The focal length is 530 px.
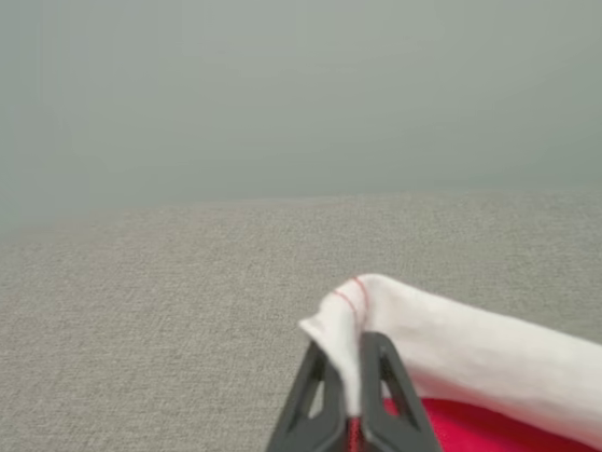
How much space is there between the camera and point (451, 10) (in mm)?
524

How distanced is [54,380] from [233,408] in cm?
8.9

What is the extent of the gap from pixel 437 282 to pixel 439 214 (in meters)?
0.088

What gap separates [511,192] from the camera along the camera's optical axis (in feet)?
1.172

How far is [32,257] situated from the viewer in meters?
0.359

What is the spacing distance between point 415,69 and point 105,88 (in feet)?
1.093

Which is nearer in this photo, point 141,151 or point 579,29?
point 579,29

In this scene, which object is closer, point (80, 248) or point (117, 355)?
point (117, 355)

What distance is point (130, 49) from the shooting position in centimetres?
58.8

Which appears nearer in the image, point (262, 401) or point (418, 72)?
point (262, 401)

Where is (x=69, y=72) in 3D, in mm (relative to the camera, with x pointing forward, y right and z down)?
(611, -245, -161)

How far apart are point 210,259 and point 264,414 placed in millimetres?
129

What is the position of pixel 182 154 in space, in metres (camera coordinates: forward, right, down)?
(0.643, -0.135, -0.080)

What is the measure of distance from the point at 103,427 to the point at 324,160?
45.0 cm

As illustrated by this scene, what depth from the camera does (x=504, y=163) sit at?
23.40 inches

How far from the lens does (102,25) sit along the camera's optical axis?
579 millimetres

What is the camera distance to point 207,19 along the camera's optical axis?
563 mm

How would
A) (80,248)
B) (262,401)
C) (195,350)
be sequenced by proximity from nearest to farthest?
(262,401), (195,350), (80,248)

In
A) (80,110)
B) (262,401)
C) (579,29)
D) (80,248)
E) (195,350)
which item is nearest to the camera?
(262,401)

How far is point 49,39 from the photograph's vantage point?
0.594 meters

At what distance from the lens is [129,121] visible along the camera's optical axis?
2.072 ft

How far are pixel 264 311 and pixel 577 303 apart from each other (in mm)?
146

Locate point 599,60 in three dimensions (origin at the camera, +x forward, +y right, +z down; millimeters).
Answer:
(528, 305, -170)
